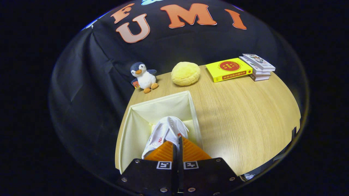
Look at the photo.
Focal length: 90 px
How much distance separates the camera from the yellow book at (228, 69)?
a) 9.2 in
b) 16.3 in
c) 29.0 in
b) 16.3 in
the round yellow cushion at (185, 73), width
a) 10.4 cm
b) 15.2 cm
b) 15.2 cm
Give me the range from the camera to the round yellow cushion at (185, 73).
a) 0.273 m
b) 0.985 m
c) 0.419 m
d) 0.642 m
c) 0.419 m
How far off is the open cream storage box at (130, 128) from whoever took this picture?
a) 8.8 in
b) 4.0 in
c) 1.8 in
a) 8.8 in
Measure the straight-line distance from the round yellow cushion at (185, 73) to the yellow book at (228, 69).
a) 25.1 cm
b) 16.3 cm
a) 25.1 cm
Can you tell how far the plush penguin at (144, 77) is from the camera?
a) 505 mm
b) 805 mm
a) 505 mm
